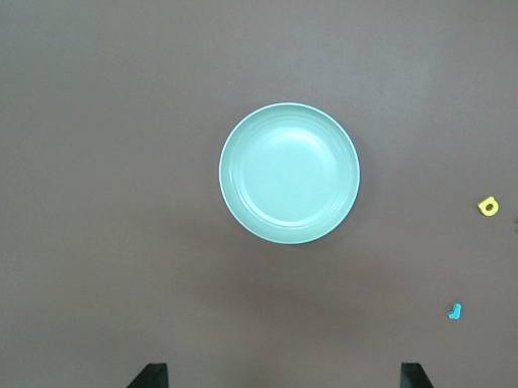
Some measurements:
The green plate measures 197 millimetres across.
